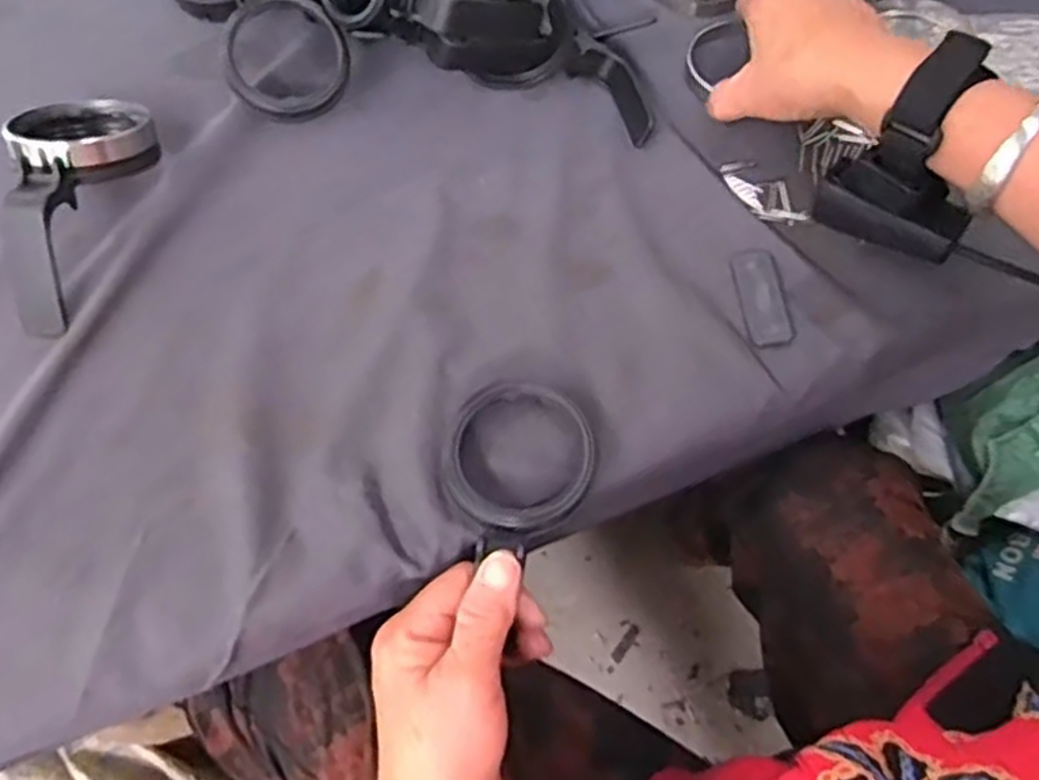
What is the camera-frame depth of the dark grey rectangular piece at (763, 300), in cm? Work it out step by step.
Opposite edges: (748, 250), (775, 348)
Physical size parallel to the image plane: about 5.4 cm
Size in pixels = sqrt((775 - 748)^2 + (348 - 250)^2) = 102 px
Focal length: about 820 px
Depth = focal length * physical size / size in pixels = 820 * 5.4 / 102 = 43.4 cm
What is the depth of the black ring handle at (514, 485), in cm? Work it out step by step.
Opposite edges: (518, 385), (520, 556)
Physical size parallel to the image plane: about 8.0 cm
Size in pixels = sqrt((520 - 518)^2 + (556 - 385)^2) = 171 px
Depth = focal length * physical size / size in pixels = 820 * 8.0 / 171 = 38.4 cm
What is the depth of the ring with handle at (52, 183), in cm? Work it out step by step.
Opposite edges: (58, 104), (58, 338)
Physical size parallel to the image plane: about 12.3 cm
Size in pixels = 338 - 104 = 234 px
Depth = focal length * physical size / size in pixels = 820 * 12.3 / 234 = 43.1 cm
